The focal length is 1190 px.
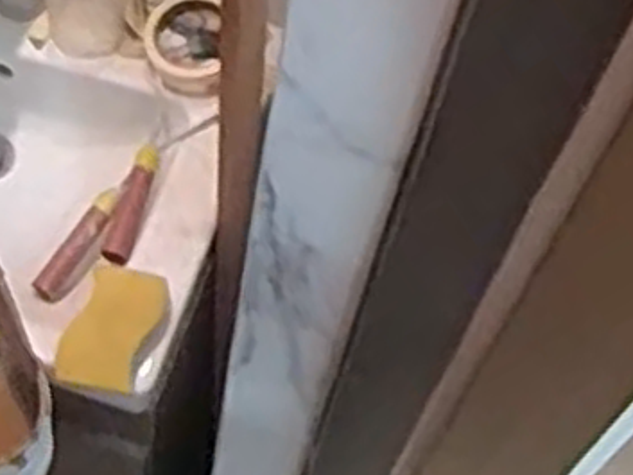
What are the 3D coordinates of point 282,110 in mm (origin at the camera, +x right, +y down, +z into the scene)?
(-12, -45, 424)

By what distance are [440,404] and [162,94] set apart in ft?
2.353

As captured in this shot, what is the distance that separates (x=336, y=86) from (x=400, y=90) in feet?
0.077

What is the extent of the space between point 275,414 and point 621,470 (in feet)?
4.249

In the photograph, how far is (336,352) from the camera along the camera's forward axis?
1.828 ft

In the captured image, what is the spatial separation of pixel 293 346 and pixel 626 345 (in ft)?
0.609

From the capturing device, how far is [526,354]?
18.04 inches

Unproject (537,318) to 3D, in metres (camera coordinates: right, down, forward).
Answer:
(0.076, 0.028, 0.433)

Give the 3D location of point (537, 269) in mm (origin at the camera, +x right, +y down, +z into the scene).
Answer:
(72, 10, 408)

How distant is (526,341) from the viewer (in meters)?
0.449

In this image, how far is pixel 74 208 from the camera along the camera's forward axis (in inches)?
44.40

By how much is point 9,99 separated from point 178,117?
7.68 inches

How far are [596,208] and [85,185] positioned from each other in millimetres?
830

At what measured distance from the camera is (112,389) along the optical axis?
991 mm

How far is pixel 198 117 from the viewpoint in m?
1.175

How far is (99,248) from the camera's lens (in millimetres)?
1096

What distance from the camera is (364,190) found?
1.471 ft

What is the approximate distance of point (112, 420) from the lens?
1.097 meters
